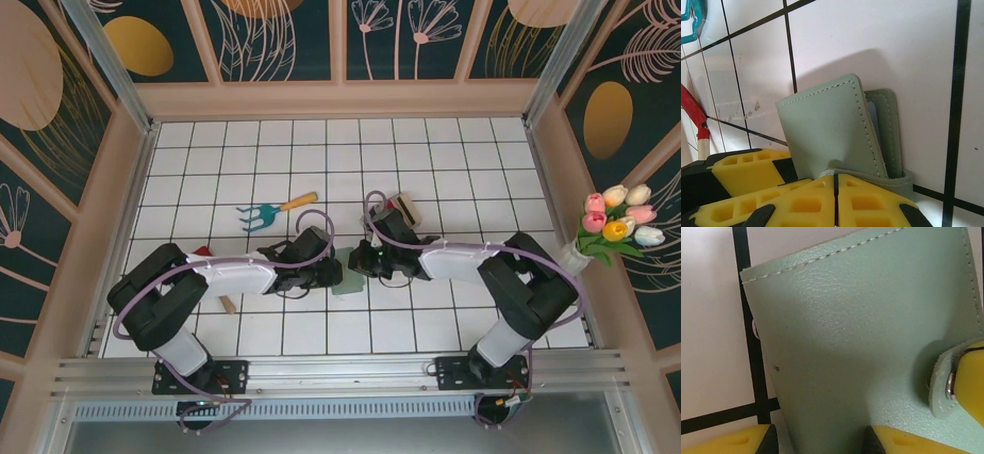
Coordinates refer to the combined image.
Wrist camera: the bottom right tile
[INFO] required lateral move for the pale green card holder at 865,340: Right
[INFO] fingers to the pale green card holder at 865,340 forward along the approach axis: 0.009 metres
